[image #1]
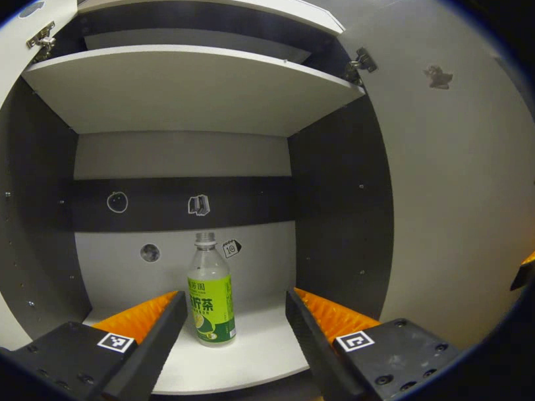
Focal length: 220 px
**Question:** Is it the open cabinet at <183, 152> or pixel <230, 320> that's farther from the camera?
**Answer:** The open cabinet at <183, 152>

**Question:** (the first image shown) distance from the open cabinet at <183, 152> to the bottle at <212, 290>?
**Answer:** About 310 millimetres

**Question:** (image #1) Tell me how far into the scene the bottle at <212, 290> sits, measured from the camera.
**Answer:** About 252 millimetres

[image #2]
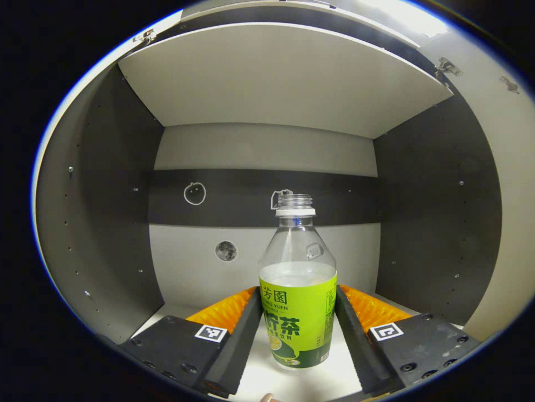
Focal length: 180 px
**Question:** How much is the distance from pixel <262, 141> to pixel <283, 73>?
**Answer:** About 168 millimetres

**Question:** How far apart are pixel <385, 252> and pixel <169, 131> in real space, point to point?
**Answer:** About 573 millimetres

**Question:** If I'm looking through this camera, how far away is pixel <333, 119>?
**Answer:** About 305 millimetres

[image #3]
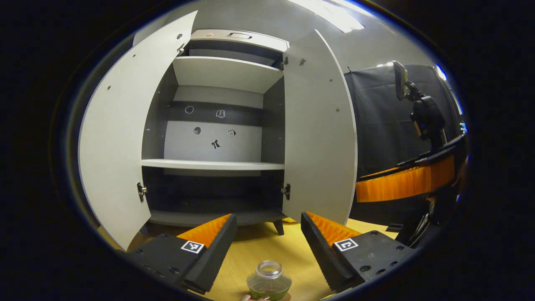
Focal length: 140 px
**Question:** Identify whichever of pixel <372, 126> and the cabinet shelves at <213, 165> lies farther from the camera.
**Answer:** Pixel <372, 126>

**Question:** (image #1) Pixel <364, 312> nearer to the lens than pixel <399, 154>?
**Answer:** No

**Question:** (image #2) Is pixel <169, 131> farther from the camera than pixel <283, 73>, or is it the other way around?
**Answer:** Pixel <169, 131>

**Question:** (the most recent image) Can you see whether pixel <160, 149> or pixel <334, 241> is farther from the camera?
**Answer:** Pixel <160, 149>

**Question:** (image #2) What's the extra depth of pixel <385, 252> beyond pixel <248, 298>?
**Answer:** About 193 millimetres

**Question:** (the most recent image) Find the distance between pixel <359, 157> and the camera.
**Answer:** About 871 millimetres

